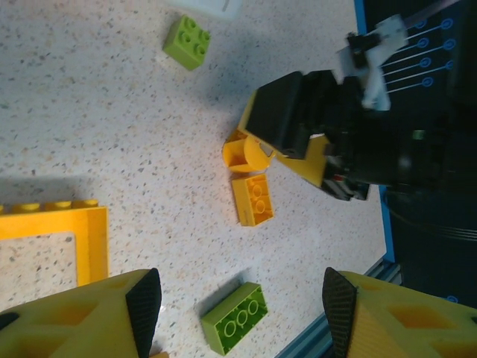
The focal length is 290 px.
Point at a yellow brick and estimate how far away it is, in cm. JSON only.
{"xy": [253, 197], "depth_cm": 28.8}
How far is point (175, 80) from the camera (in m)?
0.259
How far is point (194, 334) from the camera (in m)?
0.254
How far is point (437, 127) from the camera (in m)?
0.182
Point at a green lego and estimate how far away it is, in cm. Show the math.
Pixel: (232, 316)
Opposite edges: (207, 342), (262, 287)
Apparent size = √((262 − 207)² + (342 − 287)²) = 78 px
Actual size ≈ 7.0 cm
Depth = focal length × actual size / apparent size = 290 × 7.0 / 78 = 26.0 cm
